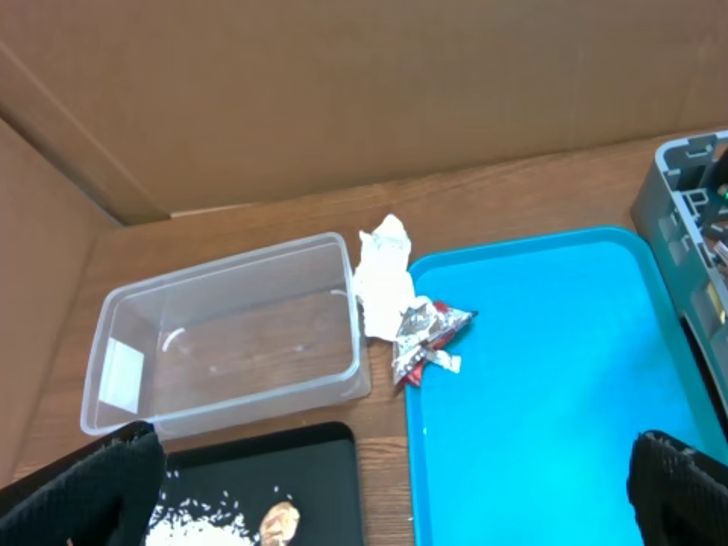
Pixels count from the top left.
Seen from the camera, the spot at pixel x=126, y=302 lies at a depth of 0.643 meters.
The estimated depth of the spot at pixel x=437, y=395 from the camera is 0.553 meters.
Out of the spot at pixel x=184, y=322 and the spot at pixel x=203, y=492, the one further from the camera is the spot at pixel x=184, y=322.
As for the spot at pixel x=511, y=88 and the spot at pixel x=138, y=220, the farther away is the spot at pixel x=138, y=220.
The spot at pixel x=455, y=493 is at a depth of 0.495 meters.
